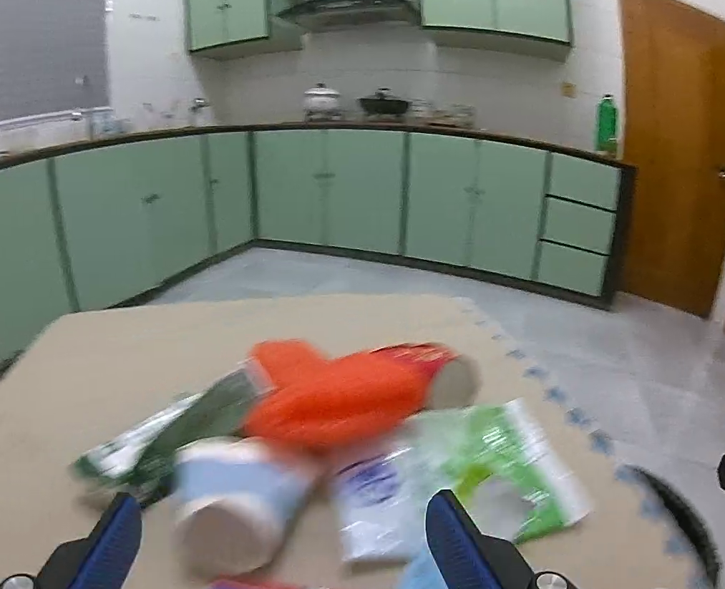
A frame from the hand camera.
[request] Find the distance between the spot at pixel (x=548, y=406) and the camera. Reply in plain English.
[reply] Estimated at 36 cm.
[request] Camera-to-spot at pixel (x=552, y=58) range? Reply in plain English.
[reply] Roughly 216 cm from the viewpoint.
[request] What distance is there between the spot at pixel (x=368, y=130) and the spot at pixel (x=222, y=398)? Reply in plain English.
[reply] approx 218 cm
